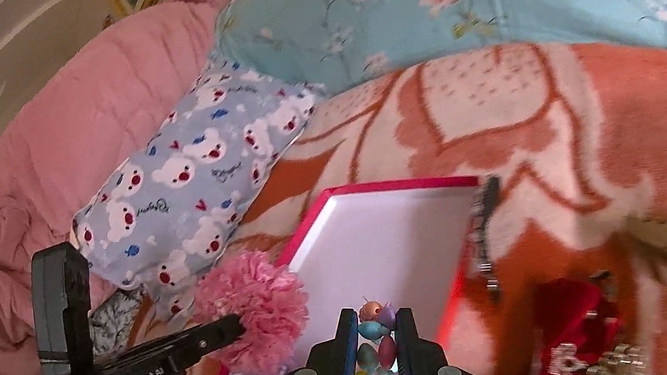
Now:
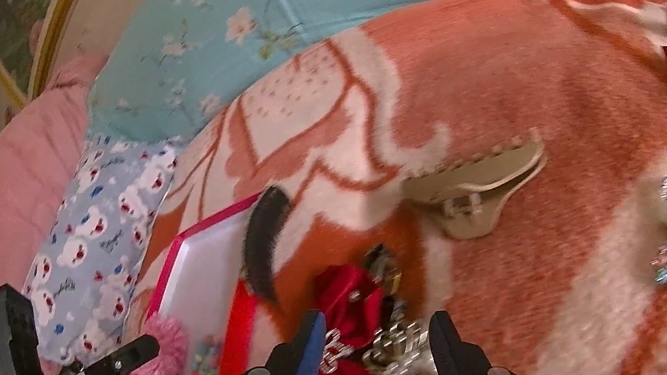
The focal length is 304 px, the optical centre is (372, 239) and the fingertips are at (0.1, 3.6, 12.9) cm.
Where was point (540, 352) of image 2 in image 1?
out of view
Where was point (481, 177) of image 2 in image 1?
out of view
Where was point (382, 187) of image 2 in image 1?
[593, 213]
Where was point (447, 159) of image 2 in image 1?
[654, 210]
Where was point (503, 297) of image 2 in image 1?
out of view
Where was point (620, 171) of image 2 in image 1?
out of view
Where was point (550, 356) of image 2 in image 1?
out of view
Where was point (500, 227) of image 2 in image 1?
out of view
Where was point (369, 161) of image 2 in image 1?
[577, 182]
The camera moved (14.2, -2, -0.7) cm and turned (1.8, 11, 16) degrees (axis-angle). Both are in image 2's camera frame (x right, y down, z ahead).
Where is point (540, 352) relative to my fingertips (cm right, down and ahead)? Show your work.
Same point in image 1: out of view, so can't triangulate
Depth ≈ 12.5 cm
Right of the camera ≈ 8.2 cm
Down from the camera ≈ 5.5 cm
From the fingertips = (right, down, depth) - fingertips = (8.2, 5.5, 12.5) - (0.1, 3.6, 12.9) = (8.1, 1.9, -0.4) cm
Would closing now pinch that exact spot? no
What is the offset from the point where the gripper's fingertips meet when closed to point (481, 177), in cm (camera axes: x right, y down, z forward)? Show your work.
Same point in image 1: out of view, so can't triangulate
Depth ≈ 17.5 cm
Right of the camera ≈ 6.6 cm
Down from the camera ≈ -3.8 cm
From the fingertips = (right, down, depth) - fingertips = (6.6, -3.8, 17.5) - (0.1, 3.6, 12.9) = (6.5, -7.4, 4.6) cm
Would closing now pinch that exact spot? no
